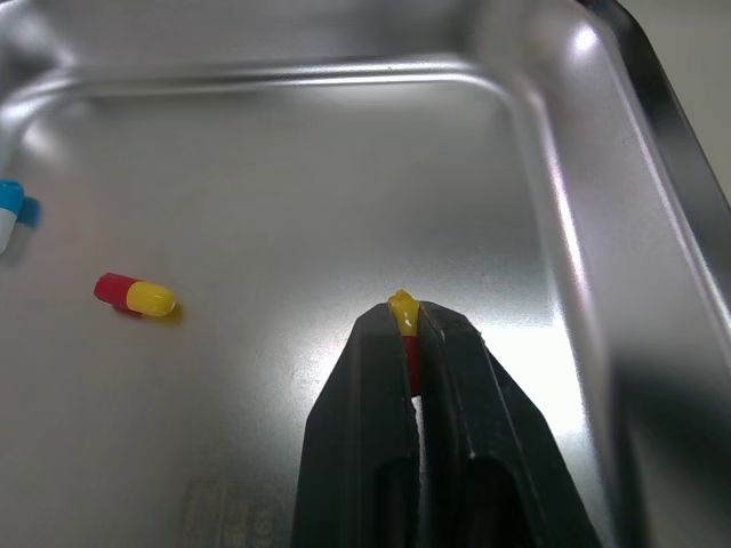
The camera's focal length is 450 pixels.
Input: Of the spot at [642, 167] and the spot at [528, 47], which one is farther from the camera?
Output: The spot at [528, 47]
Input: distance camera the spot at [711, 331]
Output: 0.080 meters
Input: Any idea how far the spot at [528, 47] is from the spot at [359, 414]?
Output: 0.117 meters
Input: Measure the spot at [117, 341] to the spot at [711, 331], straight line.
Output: 0.127 meters
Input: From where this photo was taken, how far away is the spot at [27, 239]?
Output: 0.126 meters
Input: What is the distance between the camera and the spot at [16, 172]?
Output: 0.139 meters
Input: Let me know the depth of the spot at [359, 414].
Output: 0.065 meters
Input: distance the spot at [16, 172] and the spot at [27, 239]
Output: 0.028 meters
